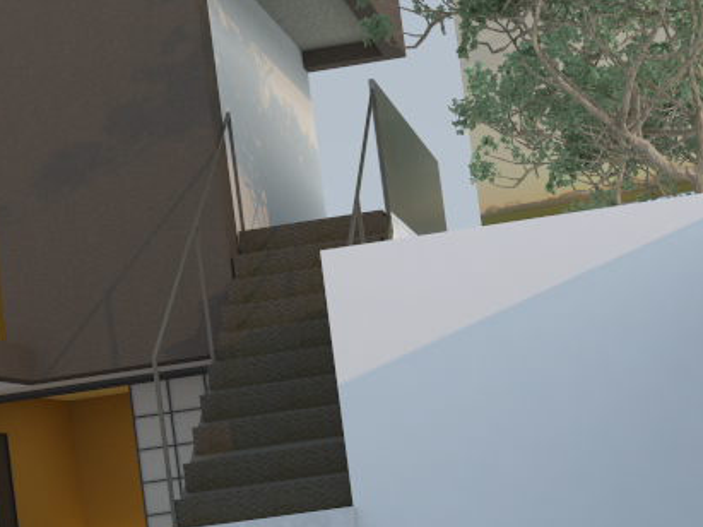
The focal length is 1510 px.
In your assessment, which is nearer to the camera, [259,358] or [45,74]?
[259,358]

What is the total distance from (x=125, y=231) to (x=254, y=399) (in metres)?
2.21

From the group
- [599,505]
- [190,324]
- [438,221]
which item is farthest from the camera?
[438,221]

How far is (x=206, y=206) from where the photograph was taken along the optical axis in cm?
1145

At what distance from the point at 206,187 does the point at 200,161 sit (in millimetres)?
526

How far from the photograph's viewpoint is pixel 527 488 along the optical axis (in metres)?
8.57

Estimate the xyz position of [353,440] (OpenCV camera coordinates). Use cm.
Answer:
(1, 103, 882)

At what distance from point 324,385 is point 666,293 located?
2449mm

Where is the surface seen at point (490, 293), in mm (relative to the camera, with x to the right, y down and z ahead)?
(802, 171, 8767)

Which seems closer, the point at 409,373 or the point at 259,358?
the point at 409,373

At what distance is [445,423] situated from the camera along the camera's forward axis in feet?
28.6

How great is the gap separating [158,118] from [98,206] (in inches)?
30.9

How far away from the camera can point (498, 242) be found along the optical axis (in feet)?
28.9

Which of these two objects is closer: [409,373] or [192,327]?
[409,373]

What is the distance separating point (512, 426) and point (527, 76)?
14.1 ft

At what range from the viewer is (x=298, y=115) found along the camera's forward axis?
14.5 metres

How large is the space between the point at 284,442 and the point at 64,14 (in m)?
4.08

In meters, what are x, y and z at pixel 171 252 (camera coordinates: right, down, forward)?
(-1.31, -0.07, 11.46)

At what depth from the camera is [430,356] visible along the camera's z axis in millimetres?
8792

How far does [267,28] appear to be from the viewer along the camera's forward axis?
13861mm

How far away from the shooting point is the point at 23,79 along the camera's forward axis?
1188cm

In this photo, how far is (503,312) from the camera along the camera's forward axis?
8.73 metres

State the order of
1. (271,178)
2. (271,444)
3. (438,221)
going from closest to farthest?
1. (271,444)
2. (271,178)
3. (438,221)
